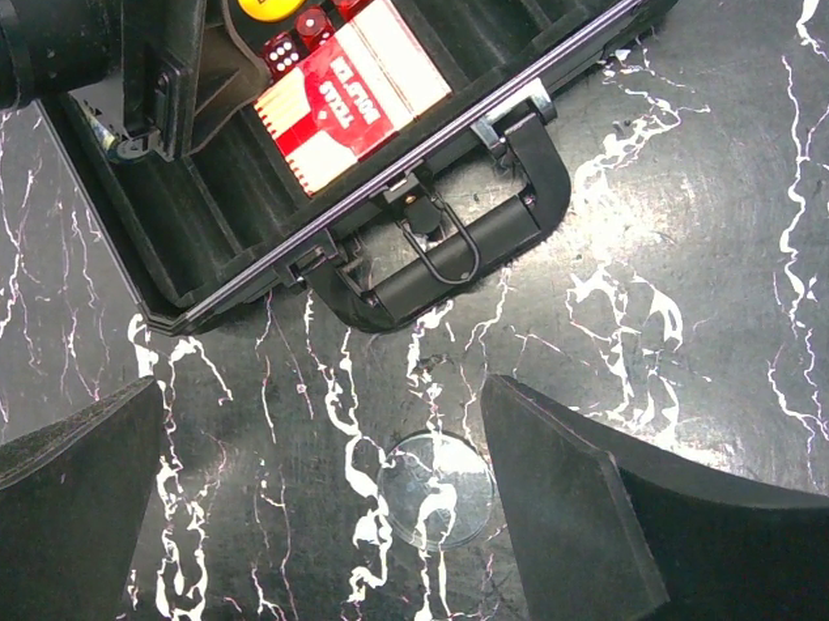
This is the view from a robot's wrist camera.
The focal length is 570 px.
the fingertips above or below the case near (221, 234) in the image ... below
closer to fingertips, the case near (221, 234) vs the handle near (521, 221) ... the handle
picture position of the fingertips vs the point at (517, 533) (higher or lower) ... higher
